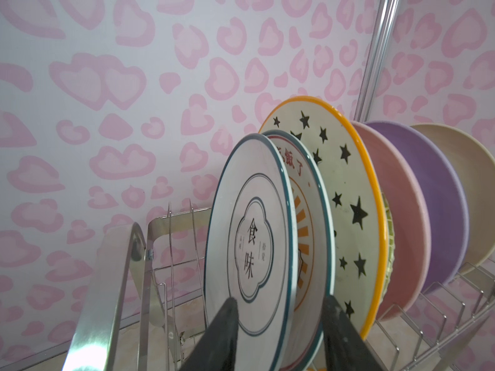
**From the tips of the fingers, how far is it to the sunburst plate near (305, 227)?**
The fingertips are 0.075 m from the sunburst plate near (305, 227).

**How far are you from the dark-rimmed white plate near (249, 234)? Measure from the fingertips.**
About 0.094 m from the dark-rimmed white plate near (249, 234).

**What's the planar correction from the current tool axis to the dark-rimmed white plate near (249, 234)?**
In the end effector's frame, pointing the fingers straight at the dark-rimmed white plate near (249, 234) calls for a shift of 0.026 m left and 0.028 m down.

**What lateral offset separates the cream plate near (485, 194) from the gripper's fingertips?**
0.220 m right, more or less.

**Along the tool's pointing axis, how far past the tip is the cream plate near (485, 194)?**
Around 0.137 m to go.

